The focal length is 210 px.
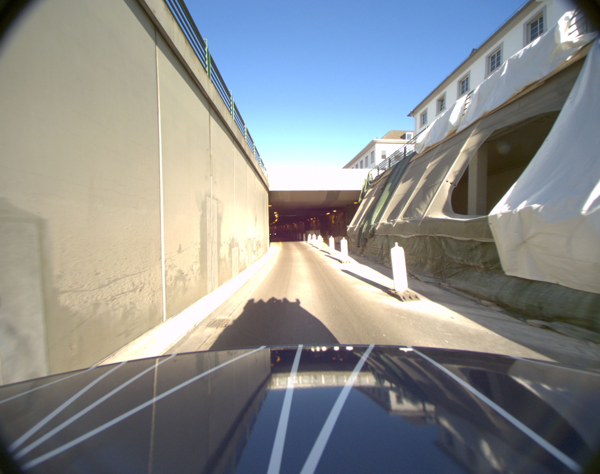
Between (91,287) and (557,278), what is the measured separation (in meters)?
6.31

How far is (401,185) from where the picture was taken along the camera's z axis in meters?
10.4

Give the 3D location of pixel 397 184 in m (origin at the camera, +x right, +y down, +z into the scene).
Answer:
(5.11, -2.92, 11.18)

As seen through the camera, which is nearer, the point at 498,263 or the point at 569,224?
the point at 569,224

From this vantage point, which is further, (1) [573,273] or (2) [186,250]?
(2) [186,250]

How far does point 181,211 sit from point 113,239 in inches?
63.4

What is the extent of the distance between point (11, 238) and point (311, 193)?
689 inches

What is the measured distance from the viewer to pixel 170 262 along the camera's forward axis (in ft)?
12.6

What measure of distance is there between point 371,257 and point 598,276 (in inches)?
370

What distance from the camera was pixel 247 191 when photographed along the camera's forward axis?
9595mm

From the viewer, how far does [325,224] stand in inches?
1542

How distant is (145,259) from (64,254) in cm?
112

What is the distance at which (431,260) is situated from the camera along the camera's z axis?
646cm

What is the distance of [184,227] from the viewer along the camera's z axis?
14.0ft

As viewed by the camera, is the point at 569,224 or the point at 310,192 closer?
the point at 569,224

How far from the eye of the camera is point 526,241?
368cm

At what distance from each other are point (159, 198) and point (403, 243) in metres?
8.01

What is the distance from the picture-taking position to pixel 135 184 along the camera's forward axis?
303 cm

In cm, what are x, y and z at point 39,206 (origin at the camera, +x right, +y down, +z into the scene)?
(-238, -30, 192)

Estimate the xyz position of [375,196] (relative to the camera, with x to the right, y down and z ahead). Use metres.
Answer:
(4.92, -2.82, 14.00)

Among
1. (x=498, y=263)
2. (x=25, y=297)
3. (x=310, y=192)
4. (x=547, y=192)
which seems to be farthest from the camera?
(x=310, y=192)

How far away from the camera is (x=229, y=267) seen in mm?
7009

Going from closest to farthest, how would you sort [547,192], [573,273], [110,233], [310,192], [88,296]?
1. [88,296]
2. [110,233]
3. [573,273]
4. [547,192]
5. [310,192]
